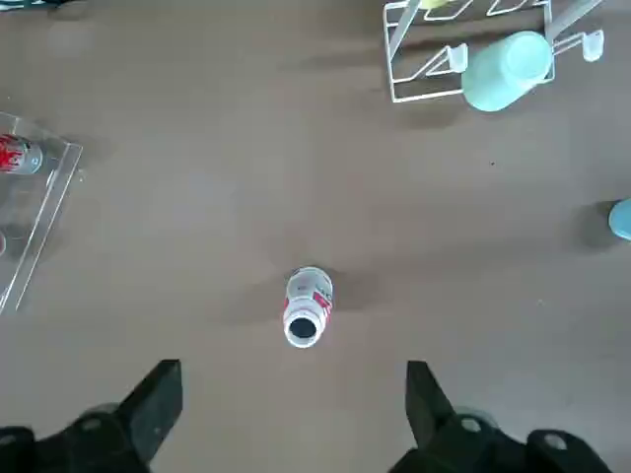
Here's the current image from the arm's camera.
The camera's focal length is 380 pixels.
Relative to the camera, the point at x=369, y=25 sits at a depth of 545 millimeters.
The picture puts the point at x=564, y=153 at a depth of 562 millimeters.
The depth of the point at x=395, y=278 exceeds that of the point at x=157, y=404 by 468 millimeters.
The distance from the point at x=395, y=278 to the point at x=564, y=153 is 310 millimeters.
The point at x=88, y=238 appears at a camera distance of 588 millimeters.
